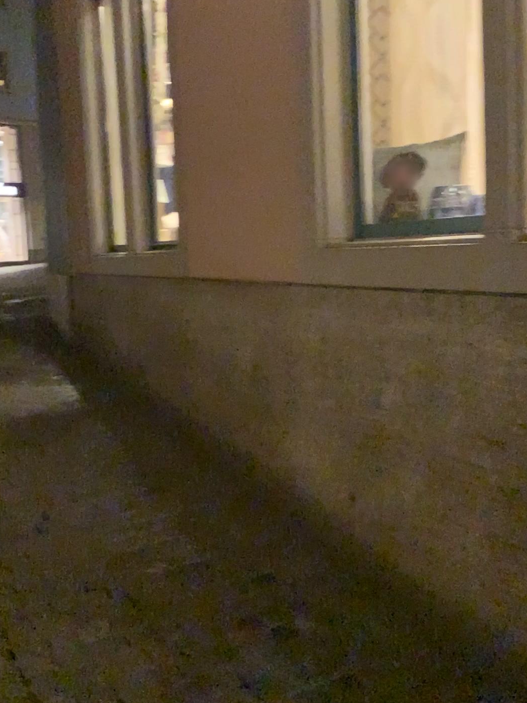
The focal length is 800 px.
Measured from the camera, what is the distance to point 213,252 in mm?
4035

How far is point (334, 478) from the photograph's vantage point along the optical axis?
9.94ft

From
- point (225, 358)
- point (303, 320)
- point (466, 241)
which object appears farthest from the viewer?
point (225, 358)

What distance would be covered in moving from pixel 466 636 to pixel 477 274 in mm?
1061

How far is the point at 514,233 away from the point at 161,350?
2.92 meters

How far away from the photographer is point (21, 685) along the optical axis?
232 cm

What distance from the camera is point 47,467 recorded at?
3.96m

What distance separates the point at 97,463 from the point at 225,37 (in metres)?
2.14

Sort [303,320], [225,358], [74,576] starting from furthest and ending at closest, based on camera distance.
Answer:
[225,358], [303,320], [74,576]

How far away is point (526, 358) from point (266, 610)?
1.20 metres

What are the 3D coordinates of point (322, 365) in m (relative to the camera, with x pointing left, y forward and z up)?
(-0.23, 3.09, -0.05)

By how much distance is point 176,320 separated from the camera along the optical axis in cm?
448

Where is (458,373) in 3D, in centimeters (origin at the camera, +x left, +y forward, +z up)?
(-58, 237, -6)

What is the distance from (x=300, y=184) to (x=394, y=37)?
67 centimetres

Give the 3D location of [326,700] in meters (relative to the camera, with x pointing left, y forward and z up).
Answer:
(-0.17, 2.21, -0.93)

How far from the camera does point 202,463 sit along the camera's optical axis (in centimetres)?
397

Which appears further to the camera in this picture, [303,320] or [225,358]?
[225,358]

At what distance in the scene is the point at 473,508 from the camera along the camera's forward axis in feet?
7.68

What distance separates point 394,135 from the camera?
3135 millimetres

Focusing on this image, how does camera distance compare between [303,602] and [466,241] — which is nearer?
[466,241]

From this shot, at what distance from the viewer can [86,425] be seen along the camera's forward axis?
456 centimetres

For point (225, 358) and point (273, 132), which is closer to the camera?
point (273, 132)

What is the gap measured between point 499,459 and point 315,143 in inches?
57.7
